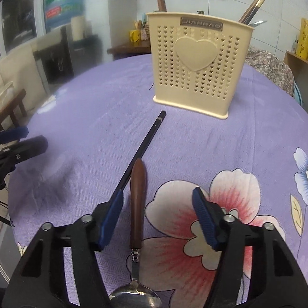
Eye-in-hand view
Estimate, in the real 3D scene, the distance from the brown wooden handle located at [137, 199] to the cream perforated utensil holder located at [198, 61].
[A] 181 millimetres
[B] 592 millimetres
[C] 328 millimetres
A

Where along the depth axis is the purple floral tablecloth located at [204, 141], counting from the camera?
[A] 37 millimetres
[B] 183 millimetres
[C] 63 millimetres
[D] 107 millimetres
B

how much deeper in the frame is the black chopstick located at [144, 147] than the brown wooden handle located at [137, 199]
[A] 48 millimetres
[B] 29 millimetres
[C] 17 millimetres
A

